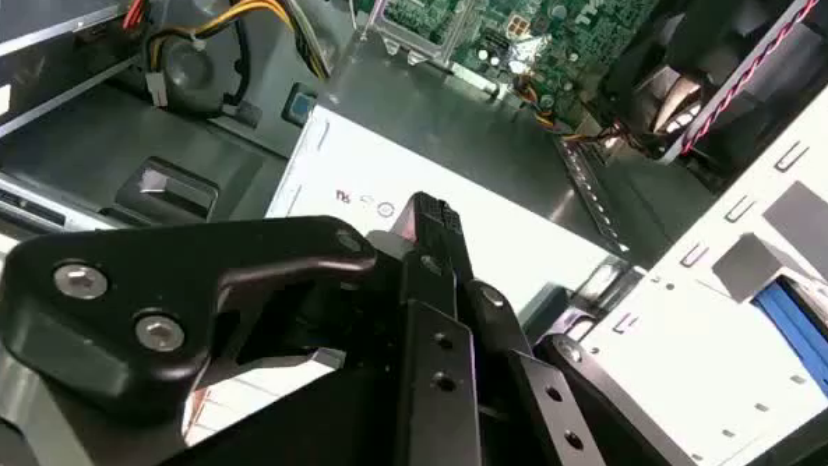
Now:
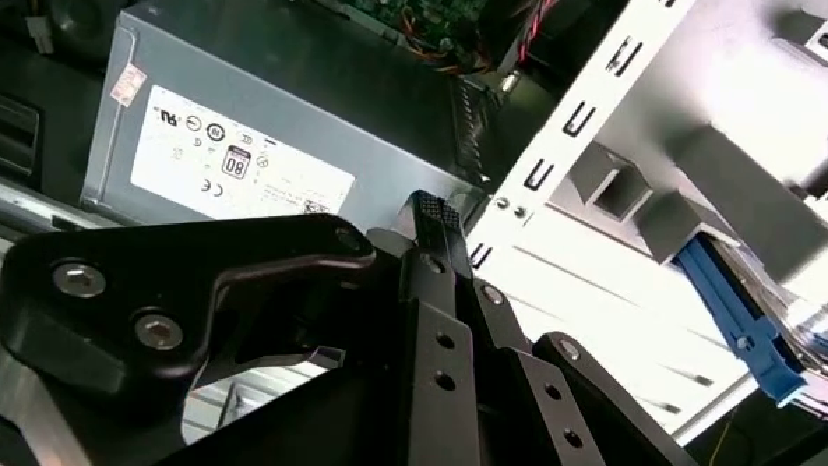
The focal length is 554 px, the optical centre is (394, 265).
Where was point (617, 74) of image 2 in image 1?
[782, 172]
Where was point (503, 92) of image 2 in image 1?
[606, 150]
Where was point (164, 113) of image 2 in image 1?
[339, 193]
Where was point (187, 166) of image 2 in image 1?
hidden
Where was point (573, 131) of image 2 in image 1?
[732, 219]
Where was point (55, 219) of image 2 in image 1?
hidden
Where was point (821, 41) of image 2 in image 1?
out of view
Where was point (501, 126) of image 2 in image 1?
[613, 186]
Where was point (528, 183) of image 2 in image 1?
[683, 262]
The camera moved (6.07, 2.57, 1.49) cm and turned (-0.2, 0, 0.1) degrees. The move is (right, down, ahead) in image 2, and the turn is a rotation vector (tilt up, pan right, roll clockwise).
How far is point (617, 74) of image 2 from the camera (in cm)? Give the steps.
In image 1: (782, 172)
Lens distortion: small
Corrected for the turn = (782, 172) rotated by (0.2, 0, -0.1) degrees = (782, 169)
Shift in x = 782 - 617 = 165 px
Pixels from centre = 782 - 394 = 388 px
Depth = (focal length * move right - pixels from centre * move ahead) / shift = (554 * 6.07 - 388 * 1.49) / 165 = (3362.78 - 578.12) / 165 = 2784.66 / 165 = 16.9 cm
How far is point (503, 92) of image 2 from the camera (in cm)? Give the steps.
In image 1: (606, 150)
Lens distortion: small
Corrected for the turn = (606, 150) rotated by (0.2, 0, -0.1) degrees = (606, 148)
Shift in x = 606 - 503 = 103 px
Pixels from centre = 606 - 394 = 212 px
Depth = (focal length * move right - pixels from centre * move ahead) / shift = (554 * 6.07 - 212 * 1.49) / 103 = (3362.78 - 315.88) / 103 = 3046.9 / 103 = 29.6 cm
